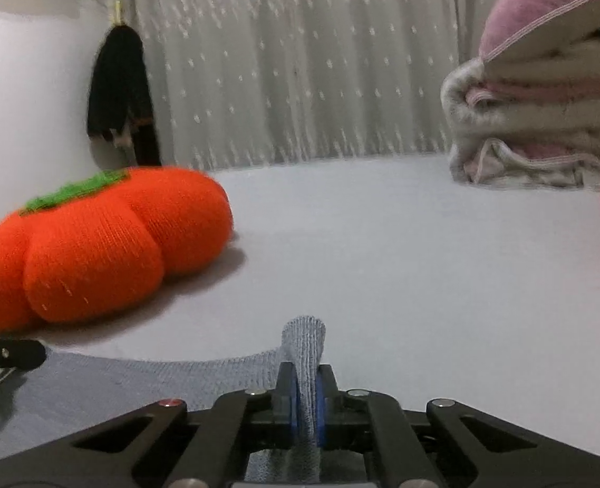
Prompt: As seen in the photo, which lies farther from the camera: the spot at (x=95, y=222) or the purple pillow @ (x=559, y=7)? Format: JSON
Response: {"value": "purple pillow @ (x=559, y=7)"}

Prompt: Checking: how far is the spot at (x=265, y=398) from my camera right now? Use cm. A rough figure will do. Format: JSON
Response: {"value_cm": 10}

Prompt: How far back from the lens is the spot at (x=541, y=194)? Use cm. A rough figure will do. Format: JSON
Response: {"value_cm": 57}

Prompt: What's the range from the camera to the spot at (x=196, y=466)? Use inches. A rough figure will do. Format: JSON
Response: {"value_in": 2}

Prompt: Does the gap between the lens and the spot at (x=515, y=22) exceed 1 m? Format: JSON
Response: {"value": false}

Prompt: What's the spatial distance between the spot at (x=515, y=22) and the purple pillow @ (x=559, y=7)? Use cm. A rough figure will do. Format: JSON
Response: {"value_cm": 9}

